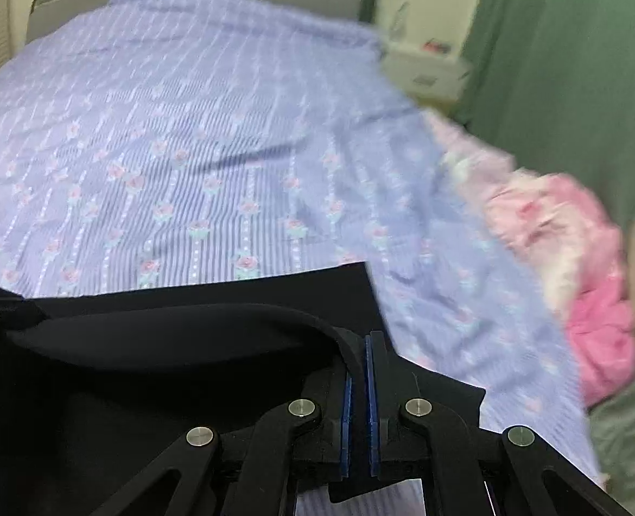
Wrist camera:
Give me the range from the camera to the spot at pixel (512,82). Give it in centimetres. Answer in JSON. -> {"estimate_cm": 106.7}
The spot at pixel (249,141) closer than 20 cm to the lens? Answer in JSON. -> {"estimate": false}
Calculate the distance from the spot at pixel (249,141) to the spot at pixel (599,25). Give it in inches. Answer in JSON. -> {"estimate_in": 44.8}
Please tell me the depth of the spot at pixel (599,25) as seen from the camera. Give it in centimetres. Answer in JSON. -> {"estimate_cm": 58.2}
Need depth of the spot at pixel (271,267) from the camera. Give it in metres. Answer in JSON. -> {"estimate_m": 0.332}
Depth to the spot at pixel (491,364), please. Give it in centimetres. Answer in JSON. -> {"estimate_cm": 28.7}
